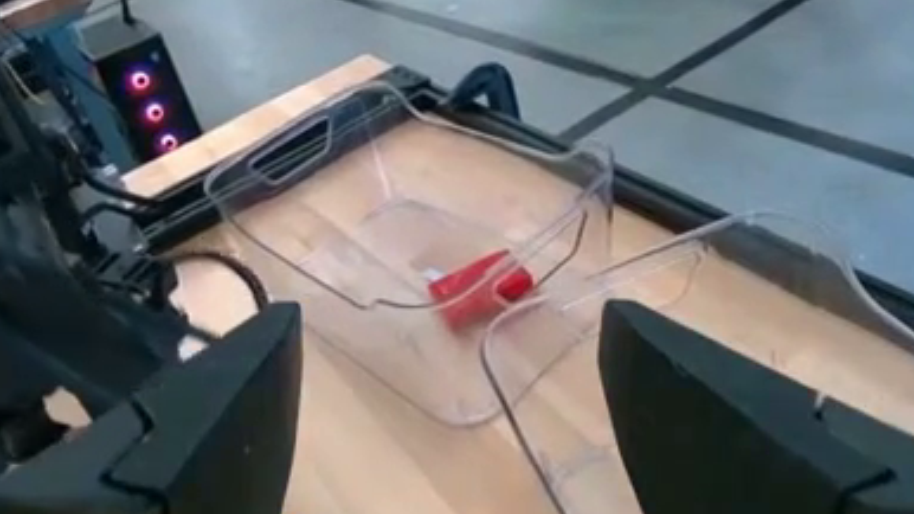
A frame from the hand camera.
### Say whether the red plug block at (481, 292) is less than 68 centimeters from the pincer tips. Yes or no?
Yes.

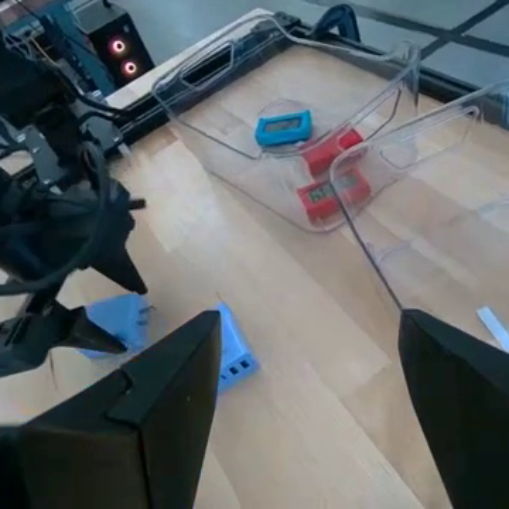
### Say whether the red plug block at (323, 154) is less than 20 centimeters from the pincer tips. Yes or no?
No.

